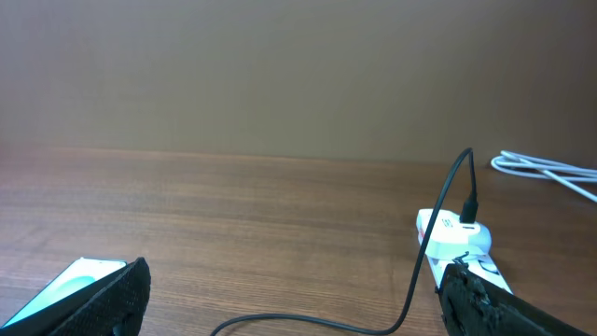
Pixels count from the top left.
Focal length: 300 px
the spot at pixel <24, 90> distance from viewpoint (cm):
65.5
closer one (the spot at pixel <139, 103>, the spot at pixel <492, 267>):
spot at pixel <492, 267>
measured depth of the spot at pixel <416, 62> (cm):
54.0
depth at the spot at pixel <415, 64> (cm):
54.2
the spot at pixel <284, 99> depth (from camera) (cm):
59.7
Distance (the spot at pixel <415, 64>, the spot at pixel <416, 62>) (cm):
0.5
the spot at pixel <41, 105> range from camera (cm):
66.6
